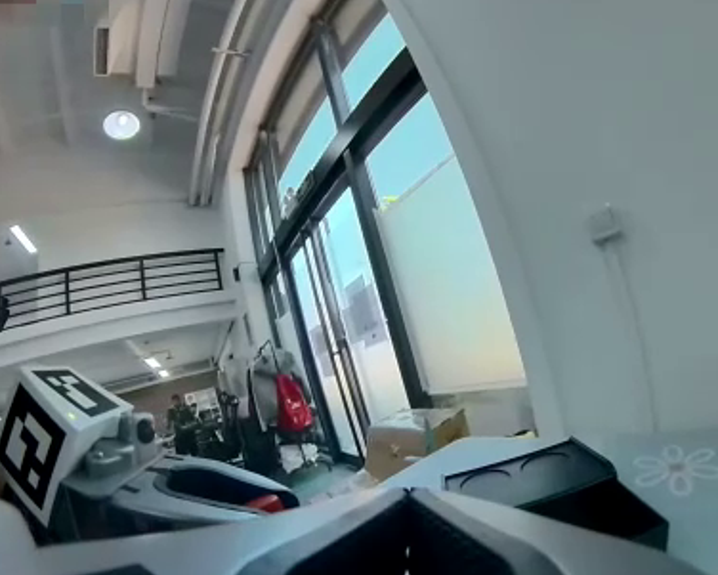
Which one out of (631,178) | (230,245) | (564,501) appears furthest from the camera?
(230,245)

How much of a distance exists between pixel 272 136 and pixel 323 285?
8.279 ft

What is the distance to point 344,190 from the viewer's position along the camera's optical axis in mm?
2296

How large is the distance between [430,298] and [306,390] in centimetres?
195.5

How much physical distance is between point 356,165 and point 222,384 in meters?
4.191

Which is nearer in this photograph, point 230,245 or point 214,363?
point 230,245

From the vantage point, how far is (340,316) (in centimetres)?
245.7

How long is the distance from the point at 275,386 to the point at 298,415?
38.1 cm

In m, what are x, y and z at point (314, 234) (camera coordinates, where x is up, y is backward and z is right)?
(0.489, -2.716, -0.410)

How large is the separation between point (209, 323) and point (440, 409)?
4.426 m

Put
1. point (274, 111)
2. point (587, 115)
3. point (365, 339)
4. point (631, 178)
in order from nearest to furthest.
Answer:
point (631, 178) → point (587, 115) → point (365, 339) → point (274, 111)

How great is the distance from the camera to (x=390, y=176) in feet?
6.188

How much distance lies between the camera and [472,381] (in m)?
1.395

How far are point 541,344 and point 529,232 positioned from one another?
358 mm

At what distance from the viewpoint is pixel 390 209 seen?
6.120 feet

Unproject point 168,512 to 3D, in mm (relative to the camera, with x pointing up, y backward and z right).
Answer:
(-109, -113, -107)

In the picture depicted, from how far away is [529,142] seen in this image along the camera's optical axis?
794mm

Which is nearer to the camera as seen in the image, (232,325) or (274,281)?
(274,281)

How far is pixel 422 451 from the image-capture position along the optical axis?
3.396 ft

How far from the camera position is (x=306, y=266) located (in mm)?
2807

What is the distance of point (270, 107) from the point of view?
145.10 inches

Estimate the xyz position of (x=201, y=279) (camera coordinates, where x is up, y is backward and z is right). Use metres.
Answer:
(0.199, -4.798, -2.648)
